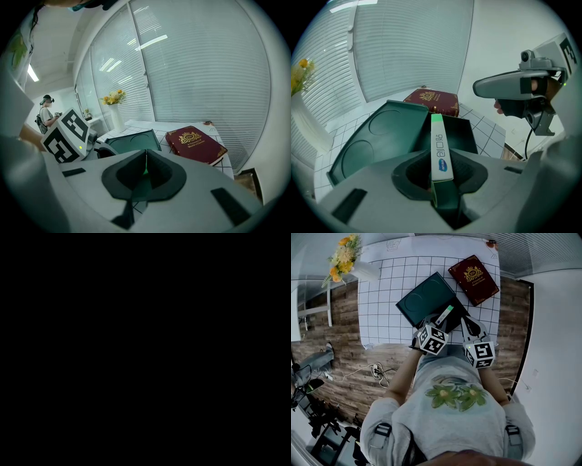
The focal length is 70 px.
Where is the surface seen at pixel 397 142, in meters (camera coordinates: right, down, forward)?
(-0.070, 0.046, 0.106)

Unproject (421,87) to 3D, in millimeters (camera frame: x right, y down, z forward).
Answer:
(-125, -227, 513)

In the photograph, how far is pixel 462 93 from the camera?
1.008 m

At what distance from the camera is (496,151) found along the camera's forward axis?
0.170 meters

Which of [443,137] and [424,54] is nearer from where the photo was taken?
[443,137]

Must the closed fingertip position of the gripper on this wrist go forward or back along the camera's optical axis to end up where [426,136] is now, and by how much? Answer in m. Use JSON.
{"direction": "forward", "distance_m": 0.084}

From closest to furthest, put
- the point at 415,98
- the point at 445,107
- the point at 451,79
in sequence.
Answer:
the point at 445,107 < the point at 415,98 < the point at 451,79

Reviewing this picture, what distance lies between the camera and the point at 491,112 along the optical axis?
815 millimetres

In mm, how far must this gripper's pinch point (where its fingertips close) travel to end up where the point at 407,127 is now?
78

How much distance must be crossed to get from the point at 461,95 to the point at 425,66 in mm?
741

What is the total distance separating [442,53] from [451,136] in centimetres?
70.7

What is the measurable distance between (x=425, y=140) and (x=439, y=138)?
10.4 centimetres

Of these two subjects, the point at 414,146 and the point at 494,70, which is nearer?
the point at 414,146

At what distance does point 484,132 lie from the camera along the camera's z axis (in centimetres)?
23.0

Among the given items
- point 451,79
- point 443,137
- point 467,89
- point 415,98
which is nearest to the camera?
point 443,137

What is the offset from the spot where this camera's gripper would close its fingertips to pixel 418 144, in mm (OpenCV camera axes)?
(-49, 11, 36)

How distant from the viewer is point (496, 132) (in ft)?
0.767

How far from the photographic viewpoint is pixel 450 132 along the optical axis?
0.686 feet

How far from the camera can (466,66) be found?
77.8 centimetres

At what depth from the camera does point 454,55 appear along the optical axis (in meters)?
0.596

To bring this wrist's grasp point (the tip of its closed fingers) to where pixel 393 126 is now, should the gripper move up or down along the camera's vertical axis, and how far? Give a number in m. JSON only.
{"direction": "up", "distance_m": 0.031}

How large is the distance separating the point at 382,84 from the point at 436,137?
48.3cm

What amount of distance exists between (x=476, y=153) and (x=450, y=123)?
0.344ft

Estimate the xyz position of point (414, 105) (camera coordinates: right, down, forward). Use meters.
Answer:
(-0.061, -0.028, 0.178)

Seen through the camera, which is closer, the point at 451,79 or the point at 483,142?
the point at 483,142

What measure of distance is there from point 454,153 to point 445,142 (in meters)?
0.019

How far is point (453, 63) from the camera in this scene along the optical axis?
66.4 cm
